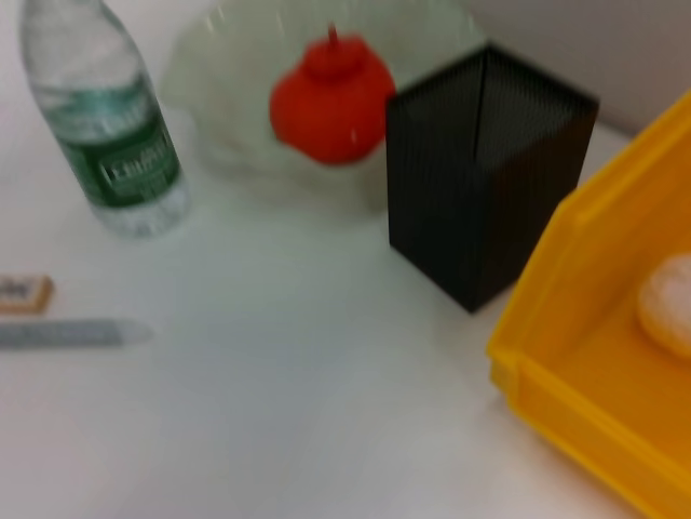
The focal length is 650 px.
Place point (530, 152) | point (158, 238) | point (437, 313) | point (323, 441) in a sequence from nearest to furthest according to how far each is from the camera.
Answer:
point (530, 152) → point (323, 441) → point (437, 313) → point (158, 238)

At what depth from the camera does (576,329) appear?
0.331m

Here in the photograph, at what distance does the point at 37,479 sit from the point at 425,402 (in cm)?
19.3

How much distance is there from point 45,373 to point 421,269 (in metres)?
0.215

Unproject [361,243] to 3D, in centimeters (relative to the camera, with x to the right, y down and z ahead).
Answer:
(0.5, -1.1, 40.4)

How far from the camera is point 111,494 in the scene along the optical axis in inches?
12.26

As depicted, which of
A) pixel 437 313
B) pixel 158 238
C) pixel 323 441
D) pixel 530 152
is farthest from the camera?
pixel 158 238

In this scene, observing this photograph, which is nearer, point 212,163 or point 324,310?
point 324,310

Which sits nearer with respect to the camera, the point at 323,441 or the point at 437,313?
the point at 323,441

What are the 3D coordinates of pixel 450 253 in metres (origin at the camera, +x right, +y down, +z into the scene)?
(0.051, -0.004, 0.343)

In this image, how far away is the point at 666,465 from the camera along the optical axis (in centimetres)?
24.0

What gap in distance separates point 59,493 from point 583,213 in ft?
0.880

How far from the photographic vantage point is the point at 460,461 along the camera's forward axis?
31.0 centimetres

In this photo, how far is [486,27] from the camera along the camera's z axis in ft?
1.592

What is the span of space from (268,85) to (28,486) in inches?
12.57

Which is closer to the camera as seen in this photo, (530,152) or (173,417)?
(530,152)

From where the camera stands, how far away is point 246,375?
13.74 inches

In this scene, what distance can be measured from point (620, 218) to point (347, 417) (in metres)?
0.159

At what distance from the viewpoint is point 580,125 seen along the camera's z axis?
0.300 meters

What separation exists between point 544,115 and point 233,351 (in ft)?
0.673

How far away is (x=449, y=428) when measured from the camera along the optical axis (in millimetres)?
321

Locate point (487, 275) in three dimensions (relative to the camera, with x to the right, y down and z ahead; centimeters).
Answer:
(7.0, 0.7, 34.0)

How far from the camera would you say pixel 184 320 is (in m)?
0.375
